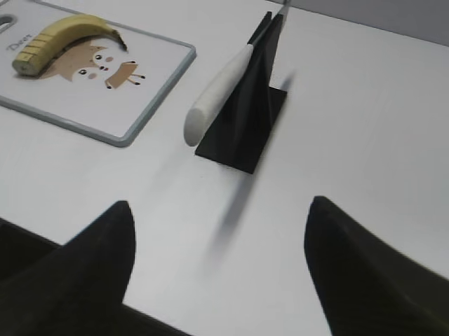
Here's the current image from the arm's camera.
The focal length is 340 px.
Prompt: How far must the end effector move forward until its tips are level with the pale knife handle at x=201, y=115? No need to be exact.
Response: It's 0.16 m.

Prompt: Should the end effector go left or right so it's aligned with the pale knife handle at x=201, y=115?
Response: Pretty sure it's left.

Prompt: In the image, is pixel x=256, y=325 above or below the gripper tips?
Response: In the image, pixel x=256, y=325 is below the gripper tips.

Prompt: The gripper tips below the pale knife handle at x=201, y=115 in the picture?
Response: Yes.

